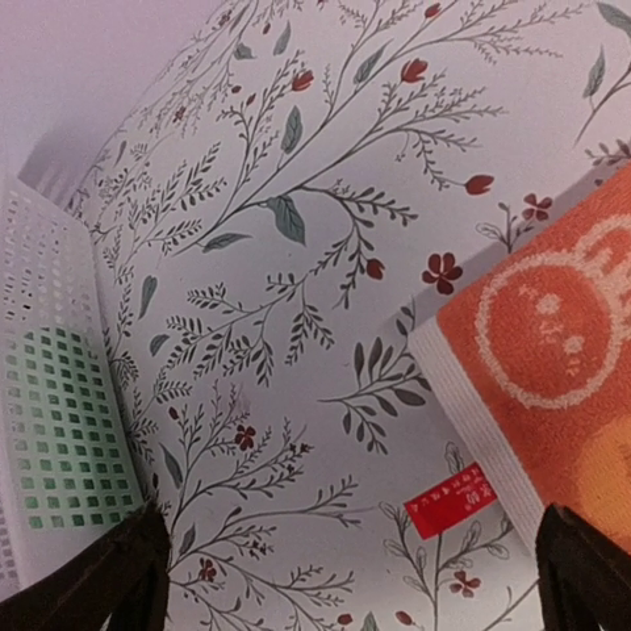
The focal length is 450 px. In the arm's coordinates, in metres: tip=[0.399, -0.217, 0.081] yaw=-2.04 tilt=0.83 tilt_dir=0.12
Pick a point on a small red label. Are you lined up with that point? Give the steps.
Small red label: pixel (464, 493)
Where the gripper would land, going straight down: (439, 494)
Offset right in the image ≈ 0.007 m
Offset up in the image ≈ 0.000 m
Image right, in the arm's axes = (cos(yaw), sin(yaw)) = (cos(-2.04), sin(-2.04)) = (-0.452, -0.892)
Image up, in the arm's axes = (-sin(yaw), cos(yaw)) = (0.892, -0.452)
Move = offset right × image right + offset up × image up = 0.007 × (-0.452, -0.892) + 0.000 × (0.892, -0.452) = (-0.003, -0.006) m
Goal = tip + move = (0.399, -0.217) + (-0.003, -0.006) = (0.396, -0.223) m
Length of the move = √((-0.003)² + (-0.006)²) = 0.007 m
Lined up (within 0.02 m)? 0.007 < 0.02, so yes
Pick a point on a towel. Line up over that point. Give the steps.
Towel: pixel (601, 371)
Where the gripper would land, going straight down: (439, 494)
Offset right in the image ≈ 0.053 m
Offset up in the image ≈ 0.038 m
Image right, in the arm's axes = (cos(yaw), sin(yaw)) = (cos(-2.04), sin(-2.04)) = (-0.452, -0.892)
Image up, in the arm's axes = (-sin(yaw), cos(yaw)) = (0.892, -0.452)
Move = offset right × image right + offset up × image up = 0.053 × (-0.452, -0.892) + 0.038 × (0.892, -0.452) = (0.010, -0.064) m
Goal = tip + move = (0.399, -0.217) + (0.010, -0.064) = (0.409, -0.281) m
Length of the move = √(0.010² + (-0.064)²) = 0.065 m
Already lined up (within 0.02 m)? 0.065 ≥ 0.02, so no
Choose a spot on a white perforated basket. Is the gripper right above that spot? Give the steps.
White perforated basket: pixel (41, 467)
Where the gripper would land, going straight down: (439, 494)
Offset right in the image ≈ -0.192 m
Offset up in the image ≈ -0.010 m (as if seen from straight overhead; perspective puts the point's pixel above the landing spot)
Image right, in the arm's axes = (cos(yaw), sin(yaw)) = (cos(-2.04), sin(-2.04)) = (-0.452, -0.892)
Image up, in the arm's axes = (-sin(yaw), cos(yaw)) = (0.892, -0.452)
Move = offset right × image right + offset up × image up = -0.192 × (-0.452, -0.892) + (-0.010) × (0.892, -0.452) = (0.078, 0.176) m
Goal = tip + move = (0.399, -0.217) + (0.078, 0.176) = (0.477, -0.041) m
Length of the move = √(0.078² + 0.176²) = 0.193 m
Lined up (within 0.02 m)? 0.193 ≥ 0.02, so no
